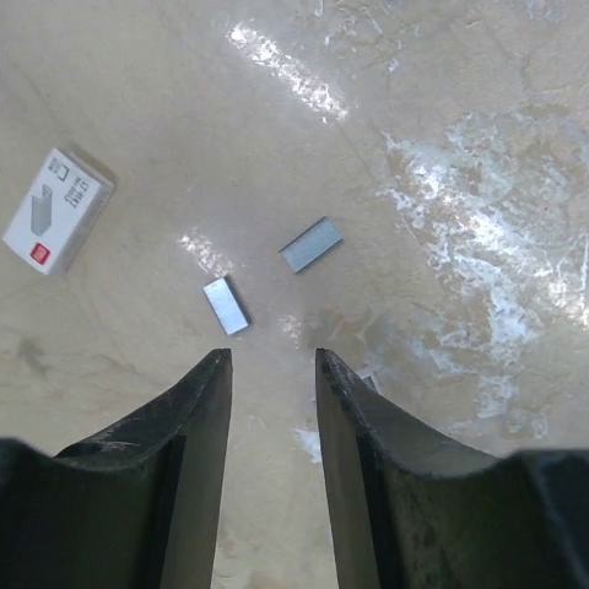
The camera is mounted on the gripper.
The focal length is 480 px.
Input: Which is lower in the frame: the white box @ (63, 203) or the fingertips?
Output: The fingertips are lower in the frame.
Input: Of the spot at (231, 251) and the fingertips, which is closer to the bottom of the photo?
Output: The fingertips are closer to the bottom edge than the spot at (231, 251).
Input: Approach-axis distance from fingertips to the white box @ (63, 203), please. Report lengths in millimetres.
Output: 98 mm forward.
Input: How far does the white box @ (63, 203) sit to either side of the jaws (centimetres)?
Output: I'd say 9.9 cm left.
